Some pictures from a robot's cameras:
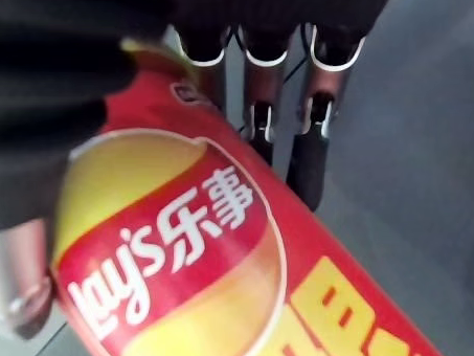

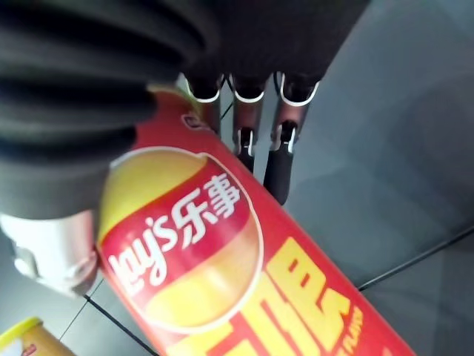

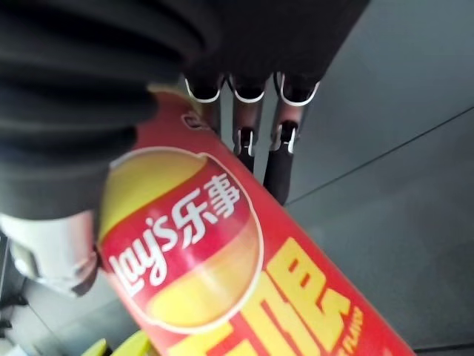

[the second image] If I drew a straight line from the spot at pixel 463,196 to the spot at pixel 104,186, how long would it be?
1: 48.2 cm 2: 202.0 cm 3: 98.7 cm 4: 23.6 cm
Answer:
4
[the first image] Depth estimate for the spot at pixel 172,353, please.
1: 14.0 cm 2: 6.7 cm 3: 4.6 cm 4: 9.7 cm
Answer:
2
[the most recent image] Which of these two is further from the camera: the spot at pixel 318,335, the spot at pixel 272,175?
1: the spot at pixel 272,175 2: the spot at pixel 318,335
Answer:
1
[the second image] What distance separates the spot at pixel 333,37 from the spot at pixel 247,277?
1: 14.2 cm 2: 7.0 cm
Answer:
2
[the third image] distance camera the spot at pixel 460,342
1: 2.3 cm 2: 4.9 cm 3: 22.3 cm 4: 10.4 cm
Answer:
3
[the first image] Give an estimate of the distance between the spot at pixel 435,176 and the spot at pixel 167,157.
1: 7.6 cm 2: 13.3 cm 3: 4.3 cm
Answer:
2
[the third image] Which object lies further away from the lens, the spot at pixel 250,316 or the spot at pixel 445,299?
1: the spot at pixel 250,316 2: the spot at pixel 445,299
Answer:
2
